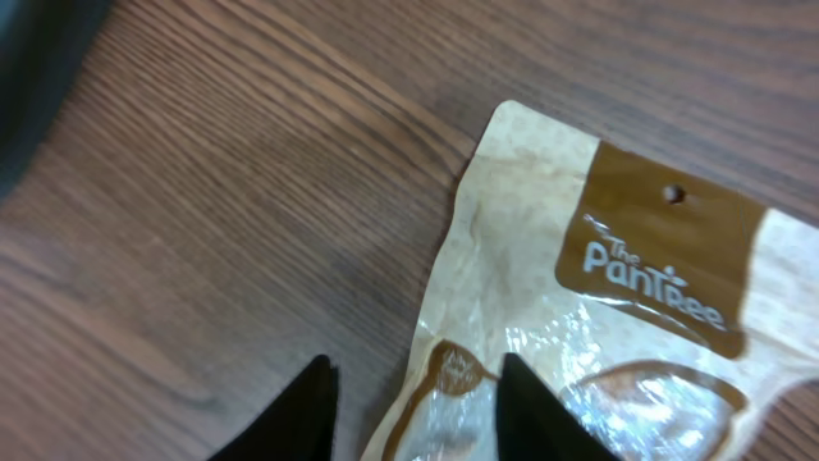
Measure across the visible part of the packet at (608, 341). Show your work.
True size ≈ 13.1 cm
Edge pixels: (431, 278), (774, 400)
Size in the image = √((774 − 431)² + (400 − 278)²) = 364 px
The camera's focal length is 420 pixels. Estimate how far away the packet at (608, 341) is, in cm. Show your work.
Depth = focal length × true size / size in the image = 420 × 13.1 / 364 = 15.1 cm
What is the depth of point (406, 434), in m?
0.16
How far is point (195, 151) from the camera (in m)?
0.19
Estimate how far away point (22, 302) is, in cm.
20.0
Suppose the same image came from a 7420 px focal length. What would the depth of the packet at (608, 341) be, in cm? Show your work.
Depth = focal length × true size / size in the image = 7420 × 13.1 / 364 = 267.0 cm
